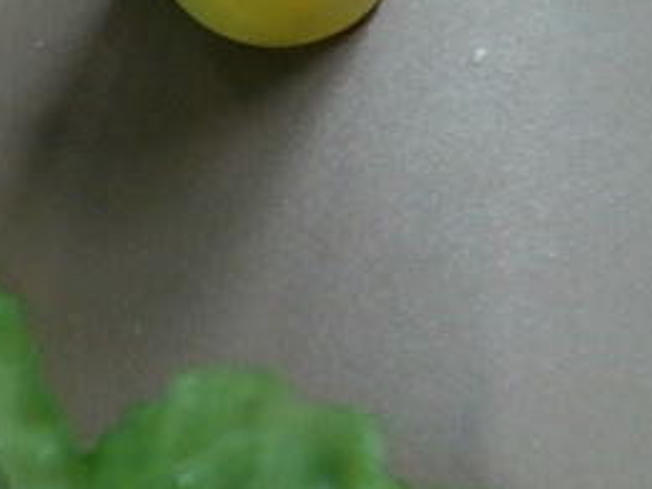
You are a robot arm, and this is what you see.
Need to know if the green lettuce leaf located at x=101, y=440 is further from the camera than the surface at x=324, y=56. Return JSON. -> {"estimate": false}
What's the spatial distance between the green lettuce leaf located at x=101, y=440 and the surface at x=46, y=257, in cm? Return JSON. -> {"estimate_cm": 3.6}
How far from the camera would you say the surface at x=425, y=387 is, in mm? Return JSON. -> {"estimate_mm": 170}
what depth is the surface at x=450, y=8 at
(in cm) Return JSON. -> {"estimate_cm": 19.0}
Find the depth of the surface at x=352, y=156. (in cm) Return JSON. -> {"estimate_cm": 18.0}
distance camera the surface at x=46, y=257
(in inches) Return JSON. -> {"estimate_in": 6.7}
